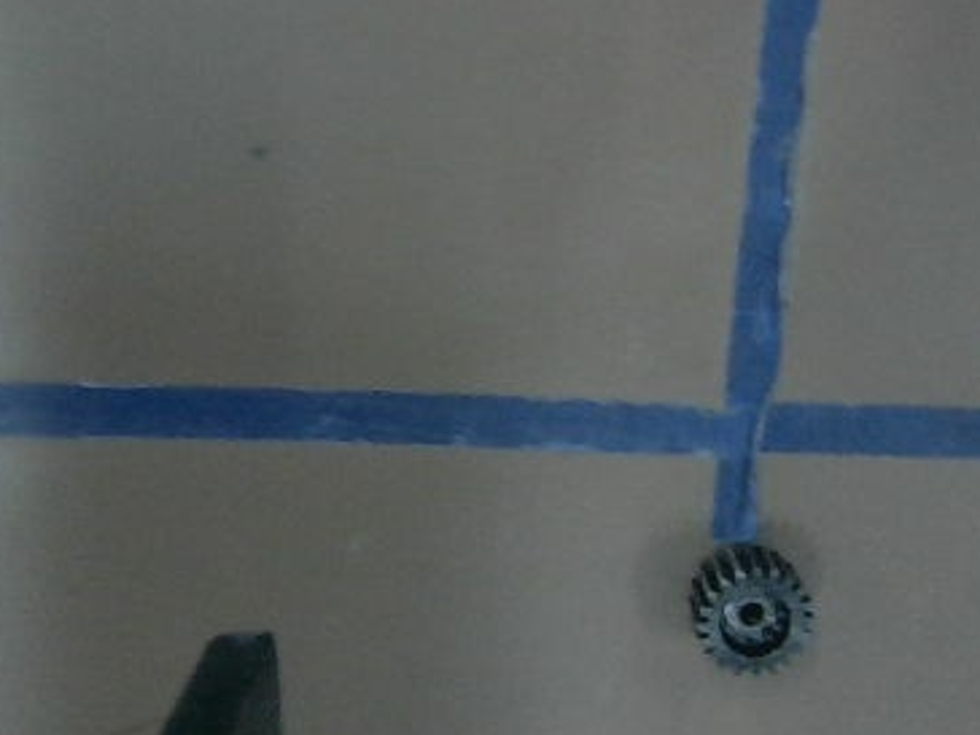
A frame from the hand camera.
**Question:** What is the projected distance from the fingertips to the gear along the approach direction? (Unit: mm)
**Answer:** 73 millimeters.

**Question:** Is it a move to the right to line the TCP up with the gear? Return a boolean.
**Answer:** True

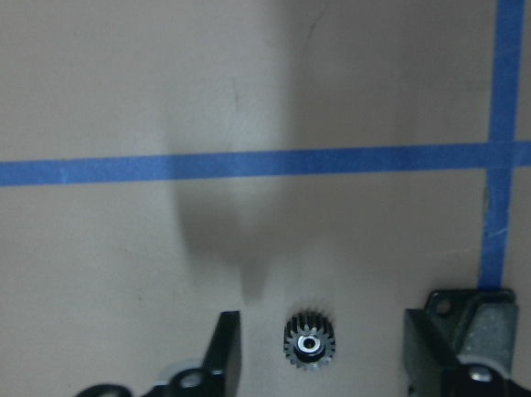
**Question:** What is the projected distance from the fingertips to the gear along the approach direction? (Unit: mm)
**Answer:** 15 millimeters.

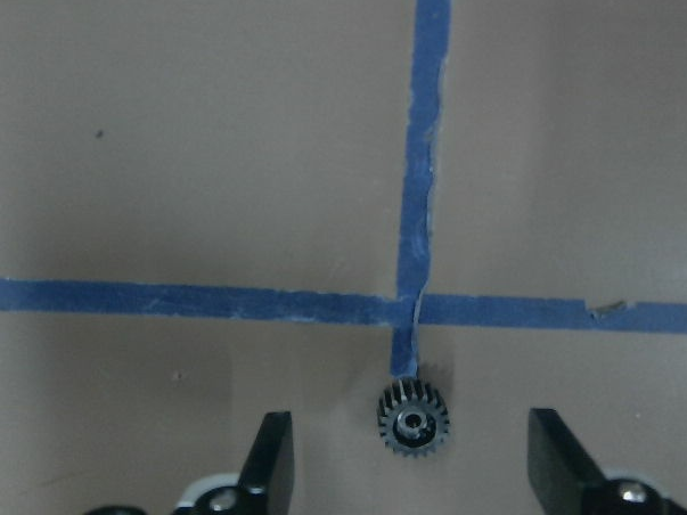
**Question:** What is the projected distance from the fingertips to the gear along the approach direction? (Unit: mm)
**Answer:** 6 millimeters.

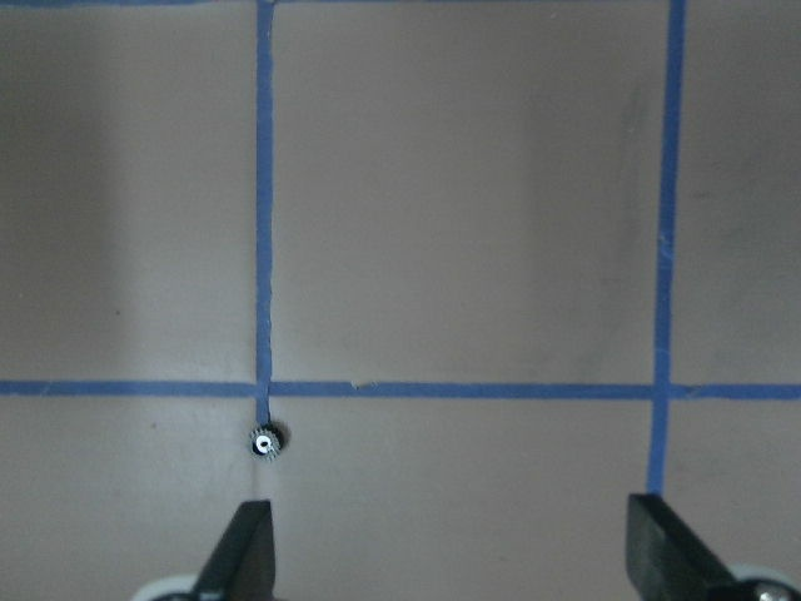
**Question:** What is the projected distance from the fingertips to the gear along the approach direction? (Unit: mm)
**Answer:** 199 millimeters.

